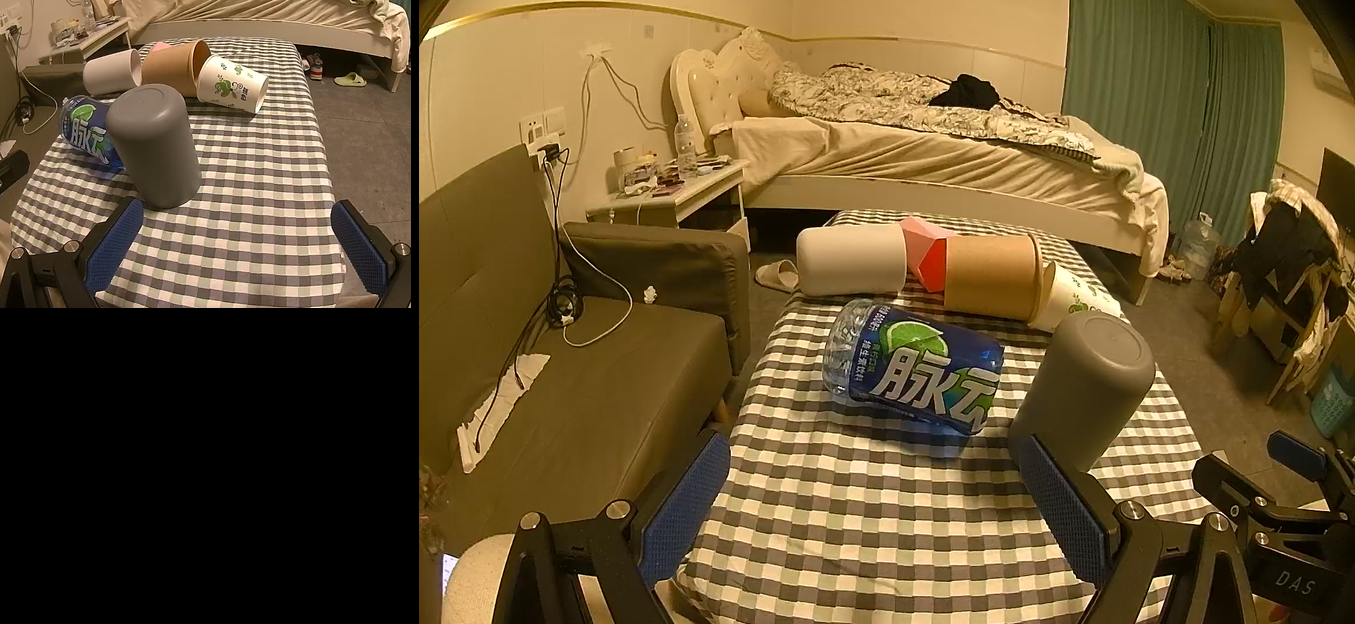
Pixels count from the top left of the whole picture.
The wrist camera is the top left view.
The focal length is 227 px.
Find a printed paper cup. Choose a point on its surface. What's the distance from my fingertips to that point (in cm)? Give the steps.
Where the fingertips would meet: at (239, 196), depth ≈ 12.9 cm
Printed paper cup: at (233, 87), depth ≈ 28.0 cm
Forward = object depth - fingertip depth = 28.0 - 12.9 = 15.1 cm
Right of the fingertips ≈ -0.7 cm
Down from the fingertips ≈ -9.4 cm
Total distance = √(forward² + right² + down²) = √(15.1² + (-0.7)² + (-9.4)²) = 17.8 cm
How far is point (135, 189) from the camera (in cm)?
22.2
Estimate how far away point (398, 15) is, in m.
0.988
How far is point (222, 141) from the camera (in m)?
0.276
